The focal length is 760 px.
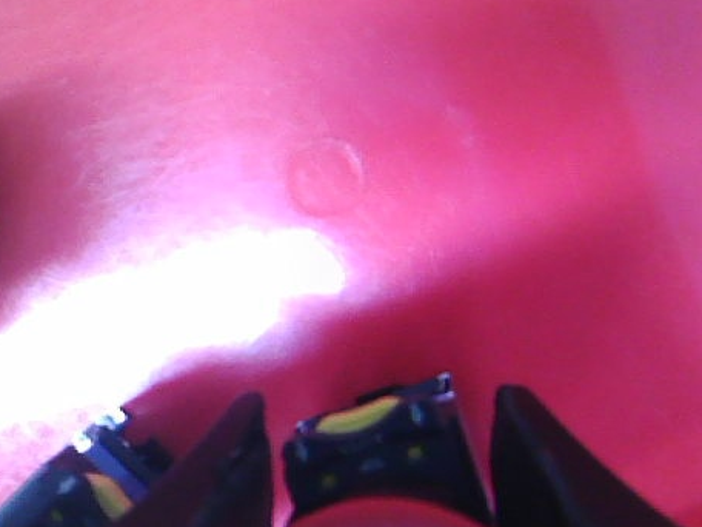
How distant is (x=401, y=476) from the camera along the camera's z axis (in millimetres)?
110

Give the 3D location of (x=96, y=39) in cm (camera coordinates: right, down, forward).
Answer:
(-5.1, -4.5, 15.3)

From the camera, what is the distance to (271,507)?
0.342 ft

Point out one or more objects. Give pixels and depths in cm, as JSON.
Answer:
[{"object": "red tray", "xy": [508, 124], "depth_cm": 15.1}]

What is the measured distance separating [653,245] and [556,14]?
5.0cm

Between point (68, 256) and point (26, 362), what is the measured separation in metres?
0.023

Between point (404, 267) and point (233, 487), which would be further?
point (404, 267)

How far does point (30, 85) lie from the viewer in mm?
154

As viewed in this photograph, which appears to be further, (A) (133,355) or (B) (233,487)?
(A) (133,355)

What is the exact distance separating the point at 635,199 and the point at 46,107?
11.9 cm

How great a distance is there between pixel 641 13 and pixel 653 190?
0.116 ft

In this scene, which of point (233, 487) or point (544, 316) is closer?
point (233, 487)

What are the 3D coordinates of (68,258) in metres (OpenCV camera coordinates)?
(-0.057, -0.001, 0.156)

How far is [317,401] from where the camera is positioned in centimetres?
15.6

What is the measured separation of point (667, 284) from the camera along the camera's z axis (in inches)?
5.97

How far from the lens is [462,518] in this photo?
87mm

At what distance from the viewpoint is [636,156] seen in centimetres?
15.0

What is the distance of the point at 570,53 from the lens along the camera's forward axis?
0.149m
